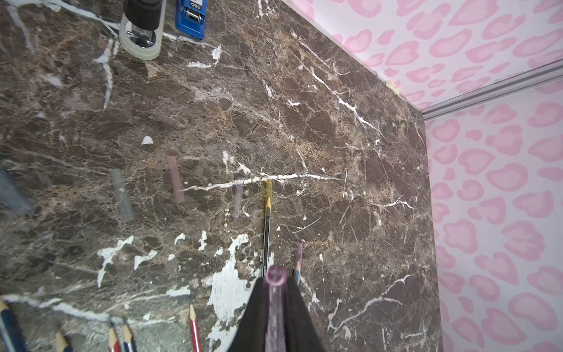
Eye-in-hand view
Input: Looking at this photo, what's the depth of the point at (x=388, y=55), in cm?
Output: approx. 48.9 cm
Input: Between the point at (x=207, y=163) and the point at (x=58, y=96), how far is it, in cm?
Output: approx. 13.8 cm
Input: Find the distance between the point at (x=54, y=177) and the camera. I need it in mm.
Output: approx. 166 mm
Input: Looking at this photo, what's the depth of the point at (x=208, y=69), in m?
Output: approx. 0.254 m
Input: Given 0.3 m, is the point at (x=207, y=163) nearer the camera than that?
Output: yes
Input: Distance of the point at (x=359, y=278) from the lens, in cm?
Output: approx. 36.8 cm
